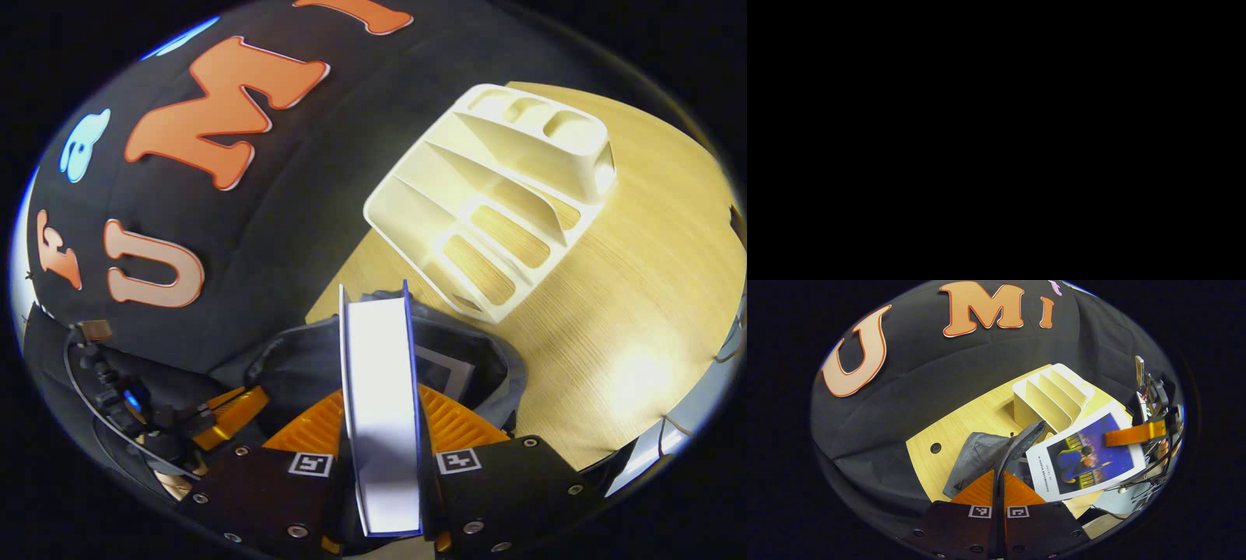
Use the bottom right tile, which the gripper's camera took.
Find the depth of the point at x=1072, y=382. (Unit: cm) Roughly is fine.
49 centimetres
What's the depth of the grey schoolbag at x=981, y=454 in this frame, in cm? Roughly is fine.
42 centimetres
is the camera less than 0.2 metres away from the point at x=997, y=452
No
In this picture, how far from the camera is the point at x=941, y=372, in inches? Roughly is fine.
15 inches
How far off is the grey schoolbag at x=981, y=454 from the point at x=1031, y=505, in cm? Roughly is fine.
37 centimetres
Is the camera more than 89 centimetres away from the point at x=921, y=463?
No
